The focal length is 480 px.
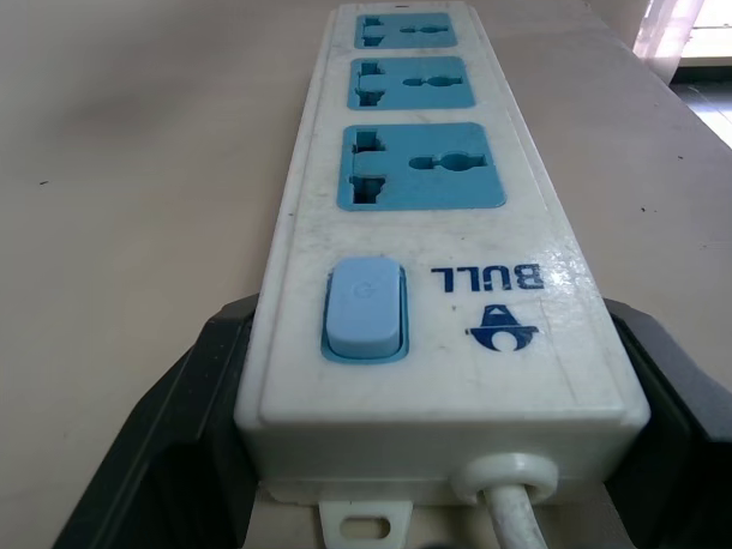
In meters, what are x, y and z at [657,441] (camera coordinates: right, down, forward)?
(0.038, 0.022, 0.062)

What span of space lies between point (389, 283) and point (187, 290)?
2.82 inches

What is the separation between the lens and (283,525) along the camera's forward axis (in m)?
0.082

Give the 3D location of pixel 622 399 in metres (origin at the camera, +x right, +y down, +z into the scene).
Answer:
(0.034, 0.017, 0.062)

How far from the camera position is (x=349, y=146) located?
10.7 cm

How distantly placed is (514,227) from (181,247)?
9.4cm

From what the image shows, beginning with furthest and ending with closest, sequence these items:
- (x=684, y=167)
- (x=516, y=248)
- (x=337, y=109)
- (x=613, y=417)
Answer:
(x=684, y=167) → (x=337, y=109) → (x=516, y=248) → (x=613, y=417)

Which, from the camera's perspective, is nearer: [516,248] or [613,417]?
[613,417]

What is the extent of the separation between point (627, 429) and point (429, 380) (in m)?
0.027

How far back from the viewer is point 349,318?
0.225 ft

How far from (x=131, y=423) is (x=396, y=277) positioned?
0.137ft

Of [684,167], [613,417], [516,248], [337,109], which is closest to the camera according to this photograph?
[613,417]

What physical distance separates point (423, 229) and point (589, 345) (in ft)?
0.111

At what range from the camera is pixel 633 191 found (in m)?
0.154

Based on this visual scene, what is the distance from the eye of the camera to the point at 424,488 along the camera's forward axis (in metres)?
0.075

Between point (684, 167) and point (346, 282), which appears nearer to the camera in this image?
point (346, 282)

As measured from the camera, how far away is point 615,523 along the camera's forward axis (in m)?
0.079

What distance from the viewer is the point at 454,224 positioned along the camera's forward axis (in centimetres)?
8.7

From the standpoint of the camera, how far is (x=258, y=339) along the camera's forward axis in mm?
71

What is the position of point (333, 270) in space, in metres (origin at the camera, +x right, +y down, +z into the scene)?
(-0.005, -0.001, 0.079)

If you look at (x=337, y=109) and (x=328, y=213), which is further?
(x=337, y=109)

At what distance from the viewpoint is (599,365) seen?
0.066 metres

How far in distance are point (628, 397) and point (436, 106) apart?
0.277 feet
